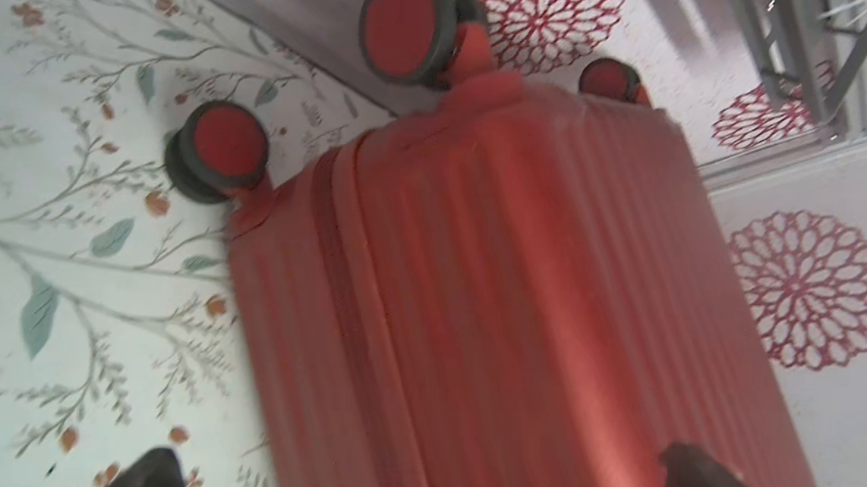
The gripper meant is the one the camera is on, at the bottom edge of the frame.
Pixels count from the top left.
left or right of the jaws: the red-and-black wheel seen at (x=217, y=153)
Going by the photo, left.
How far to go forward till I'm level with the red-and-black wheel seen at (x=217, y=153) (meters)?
About 0.232 metres along the axis.
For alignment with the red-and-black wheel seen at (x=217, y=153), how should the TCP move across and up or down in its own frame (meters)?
Go 0.138 metres to the left and 0.041 metres down.
